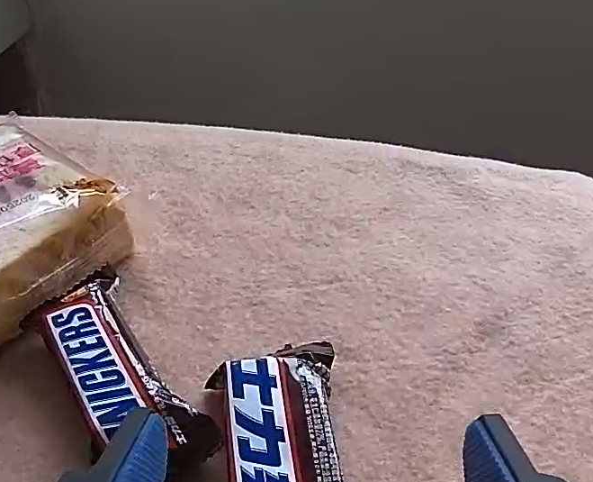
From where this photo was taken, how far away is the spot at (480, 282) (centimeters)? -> It's roughly 19.8 cm from the lens.
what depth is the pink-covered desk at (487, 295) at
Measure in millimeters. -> 193 mm or so.
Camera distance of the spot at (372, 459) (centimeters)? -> The depth is 15.2 cm.
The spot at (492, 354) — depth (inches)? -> It's roughly 6.9 in from the lens.
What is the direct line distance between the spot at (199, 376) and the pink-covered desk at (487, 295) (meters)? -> Around 0.105 m.
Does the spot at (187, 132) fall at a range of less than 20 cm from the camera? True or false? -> False
